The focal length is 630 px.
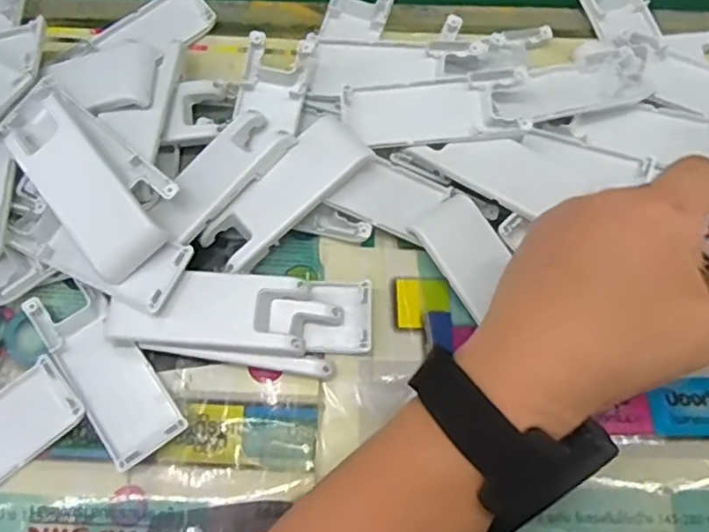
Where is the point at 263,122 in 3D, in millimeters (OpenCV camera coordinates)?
(-54, -85, 371)

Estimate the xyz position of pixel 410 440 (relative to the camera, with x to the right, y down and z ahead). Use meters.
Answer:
(0.022, 0.068, 0.251)

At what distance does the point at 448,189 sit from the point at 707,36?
0.211 m

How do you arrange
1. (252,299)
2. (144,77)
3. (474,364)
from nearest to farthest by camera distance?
(474,364) → (252,299) → (144,77)

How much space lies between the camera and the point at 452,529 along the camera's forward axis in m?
0.244

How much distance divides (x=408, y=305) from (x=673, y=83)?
21.9cm

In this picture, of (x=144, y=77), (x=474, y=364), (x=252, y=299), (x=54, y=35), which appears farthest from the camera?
(x=54, y=35)

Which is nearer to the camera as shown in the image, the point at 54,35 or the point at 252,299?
the point at 252,299

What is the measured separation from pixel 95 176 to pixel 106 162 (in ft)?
0.033

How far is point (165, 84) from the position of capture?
35.4cm

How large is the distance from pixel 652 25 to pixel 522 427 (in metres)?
0.318

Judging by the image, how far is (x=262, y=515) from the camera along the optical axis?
0.313 metres

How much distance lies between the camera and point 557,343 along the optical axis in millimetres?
240

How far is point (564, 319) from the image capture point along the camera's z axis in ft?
0.787

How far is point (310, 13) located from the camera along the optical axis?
0.425 metres

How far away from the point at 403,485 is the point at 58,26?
13.99 inches

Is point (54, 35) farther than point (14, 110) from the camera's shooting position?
Yes

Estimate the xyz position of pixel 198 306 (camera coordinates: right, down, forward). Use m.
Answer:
(-0.080, 0.021, 0.319)

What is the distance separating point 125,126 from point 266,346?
14.8cm

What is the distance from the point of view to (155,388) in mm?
327

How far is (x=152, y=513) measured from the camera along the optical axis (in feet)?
1.003

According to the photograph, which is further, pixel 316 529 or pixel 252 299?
pixel 252 299

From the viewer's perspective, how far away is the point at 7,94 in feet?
1.086
